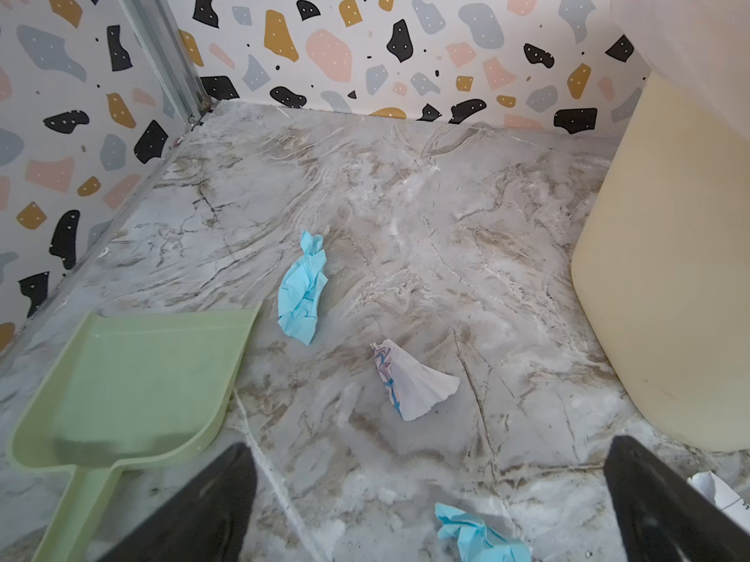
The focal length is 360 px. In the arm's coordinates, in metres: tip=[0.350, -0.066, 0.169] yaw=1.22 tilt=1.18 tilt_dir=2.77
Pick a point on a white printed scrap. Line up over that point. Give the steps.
White printed scrap: pixel (420, 387)
Going straight down, the gripper lands at: (411, 540)
Offset right in the picture ≈ 0.004 m
Offset up in the picture ≈ 0.081 m
Picture right, in the arm's axes = (cos(yaw), sin(yaw)) = (cos(1.22), sin(1.22)) = (0.344, 0.939)
Picture up, in the arm's axes = (-sin(yaw), cos(yaw)) = (-0.939, 0.344)
Move = offset right × picture right + offset up × picture up = 0.004 × (0.344, 0.939) + 0.081 × (-0.939, 0.344) = (-0.075, 0.032) m
New position = tip + move = (0.350, -0.066) + (-0.075, 0.032) = (0.275, -0.034) m
Length of the move = √((-0.075)² + 0.032²) = 0.082 m
Already lined up (within 0.02 m)? 0.082 ≥ 0.02, so no
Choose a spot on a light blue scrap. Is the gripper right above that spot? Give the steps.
Light blue scrap: pixel (302, 283)
Going straight down, the gripper lands at: (411, 540)
Offset right in the picture ≈ -0.094 m
Offset up in the picture ≈ 0.161 m
Picture right, in the arm's axes = (cos(yaw), sin(yaw)) = (cos(1.22), sin(1.22)) = (0.344, 0.939)
Picture up, in the arm's axes = (-sin(yaw), cos(yaw)) = (-0.939, 0.344)
Move = offset right × picture right + offset up × picture up = -0.094 × (0.344, 0.939) + 0.161 × (-0.939, 0.344) = (-0.184, -0.033) m
New position = tip + move = (0.350, -0.066) + (-0.184, -0.033) = (0.166, -0.099) m
Length of the move = √((-0.184)² + (-0.033)²) = 0.187 m
Lined up (within 0.02 m)? 0.187 ≥ 0.02, so no
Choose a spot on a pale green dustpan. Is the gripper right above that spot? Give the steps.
Pale green dustpan: pixel (128, 405)
Going straight down, the gripper lands at: (411, 540)
Offset right in the picture ≈ -0.200 m
Offset up in the picture ≈ 0.073 m
Picture right, in the arm's axes = (cos(yaw), sin(yaw)) = (cos(1.22), sin(1.22)) = (0.344, 0.939)
Picture up, in the arm's axes = (-sin(yaw), cos(yaw)) = (-0.939, 0.344)
Move = offset right × picture right + offset up × picture up = -0.200 × (0.344, 0.939) + 0.073 × (-0.939, 0.344) = (-0.137, -0.163) m
New position = tip + move = (0.350, -0.066) + (-0.137, -0.163) = (0.213, -0.229) m
Length of the move = √((-0.137)² + (-0.163)²) = 0.213 m
Lined up (within 0.02 m)? 0.213 ≥ 0.02, so no
